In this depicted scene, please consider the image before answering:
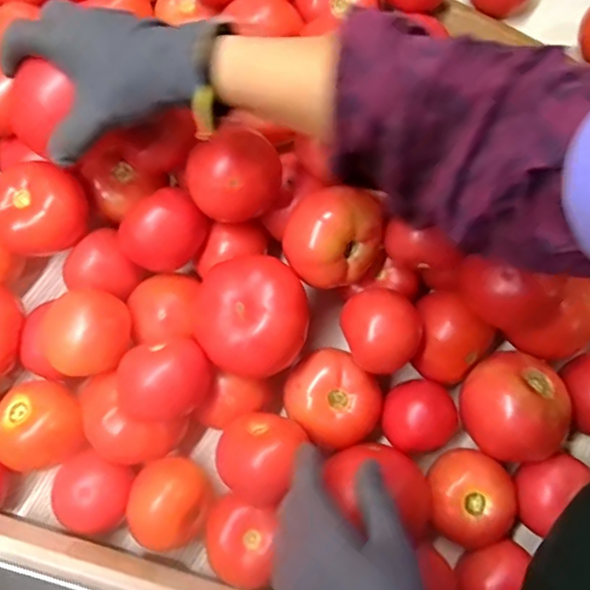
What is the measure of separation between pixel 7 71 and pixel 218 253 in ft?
0.658

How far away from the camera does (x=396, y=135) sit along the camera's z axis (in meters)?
0.297

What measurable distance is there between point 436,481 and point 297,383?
0.135 metres

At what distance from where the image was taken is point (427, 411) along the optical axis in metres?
0.438

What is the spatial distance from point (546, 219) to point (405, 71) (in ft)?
0.353

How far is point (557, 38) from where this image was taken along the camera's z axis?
0.600 metres

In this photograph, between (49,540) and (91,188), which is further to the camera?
(91,188)

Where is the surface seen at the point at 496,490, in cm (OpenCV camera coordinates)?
(15.6, 15.1, 43.3)

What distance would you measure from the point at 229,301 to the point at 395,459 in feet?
0.606

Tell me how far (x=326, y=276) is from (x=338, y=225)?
4.1cm

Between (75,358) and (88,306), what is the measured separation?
4.0cm

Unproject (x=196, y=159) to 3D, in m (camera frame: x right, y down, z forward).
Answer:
(-0.073, -0.101, 0.403)

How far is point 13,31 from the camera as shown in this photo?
1.125ft

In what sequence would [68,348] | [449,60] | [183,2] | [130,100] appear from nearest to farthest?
[449,60], [130,100], [68,348], [183,2]

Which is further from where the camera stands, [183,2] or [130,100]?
[183,2]

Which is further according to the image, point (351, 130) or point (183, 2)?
point (183, 2)

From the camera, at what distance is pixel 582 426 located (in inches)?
18.37

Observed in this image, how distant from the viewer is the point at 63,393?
454mm

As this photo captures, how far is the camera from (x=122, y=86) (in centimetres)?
33.5

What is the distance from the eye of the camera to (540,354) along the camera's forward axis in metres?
0.463

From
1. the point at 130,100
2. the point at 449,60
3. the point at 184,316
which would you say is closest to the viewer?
the point at 449,60

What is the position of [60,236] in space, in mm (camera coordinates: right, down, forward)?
(-190, -47, 440)

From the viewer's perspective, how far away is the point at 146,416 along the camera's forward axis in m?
0.409
